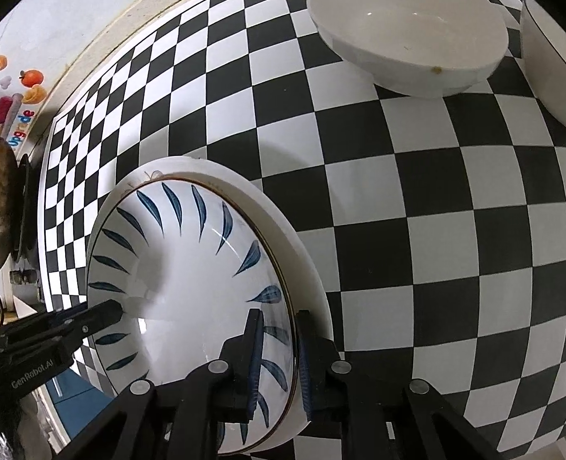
Operator: For the spot at pixel column 104, row 266 and the spot at pixel column 398, row 298, whose distance to the camera is larger?
Options: the spot at pixel column 398, row 298 | the spot at pixel column 104, row 266
Robot: the spot at pixel column 104, row 266
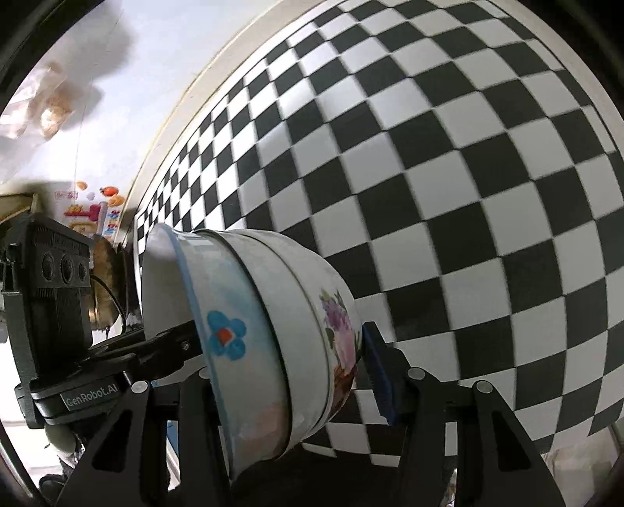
Operator: For the spot at pixel column 336, row 318 and the spot at pixel column 348, row 431, whose distance to the camera is larger?
Options: the spot at pixel column 348, row 431 | the spot at pixel column 336, row 318
Robot: the spot at pixel column 348, row 431
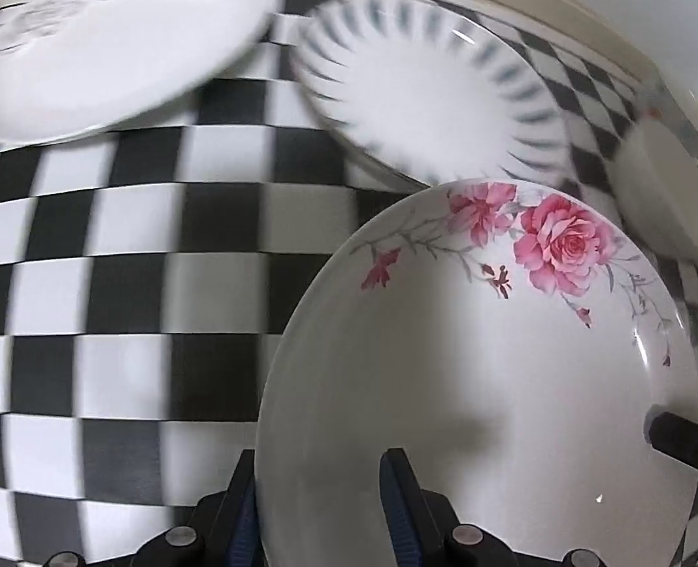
Operator: For the spot at pixel column 542, row 333 and the spot at pixel column 410, row 152, whose distance to the camera is larger?
Options: the spot at pixel column 410, row 152 | the spot at pixel column 542, row 333
Robot: the spot at pixel column 410, row 152
